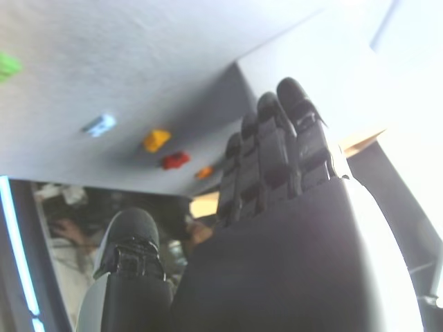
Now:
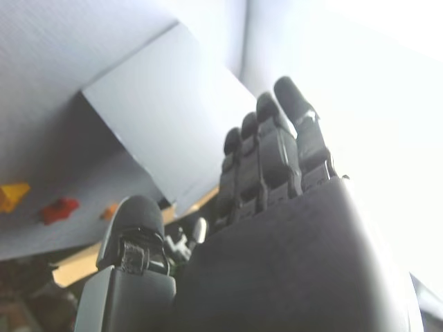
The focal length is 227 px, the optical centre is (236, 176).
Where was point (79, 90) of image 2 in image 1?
[235, 61]
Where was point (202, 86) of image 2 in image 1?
[346, 68]
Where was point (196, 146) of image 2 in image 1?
[331, 123]
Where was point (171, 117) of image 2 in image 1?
[311, 93]
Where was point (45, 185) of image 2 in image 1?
[178, 137]
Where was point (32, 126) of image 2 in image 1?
[194, 86]
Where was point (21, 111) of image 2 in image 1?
[193, 71]
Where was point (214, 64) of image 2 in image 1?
[361, 49]
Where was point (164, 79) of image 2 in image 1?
[310, 59]
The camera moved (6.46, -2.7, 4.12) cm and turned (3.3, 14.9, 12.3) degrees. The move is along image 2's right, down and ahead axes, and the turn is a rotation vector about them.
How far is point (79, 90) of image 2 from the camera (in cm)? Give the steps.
Match in image 1: (235, 61)
Lens distortion: small
Without the rotation = (235, 61) rotated by (-3.3, -14.9, -12.3) degrees = (152, 81)
Shift in x = 152 - 79 = 73 px
Pixels from centre = 152 - 236 = -84 px
Depth = (focal length * move right - pixels from centre * move ahead) / shift = (227 * 6.46 - (-84) * 4.12) / 73 = (1466.42 - (-346.08)) / 73 = 1812.5 / 73 = 24.8 cm
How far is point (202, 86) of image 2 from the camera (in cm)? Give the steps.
Match in image 1: (346, 68)
Lens distortion: small
Without the rotation = (346, 68) rotated by (-3.3, -14.9, -12.3) degrees = (258, 78)
Shift in x = 258 - 202 = 56 px
Pixels from centre = 258 - 236 = 22 px
Depth = (focal length * move right - pixels from centre * move ahead) / shift = (227 * 6.46 - 22 * 4.12) / 56 = (1466.42 - 90.64) / 56 = 1375.78 / 56 = 24.6 cm
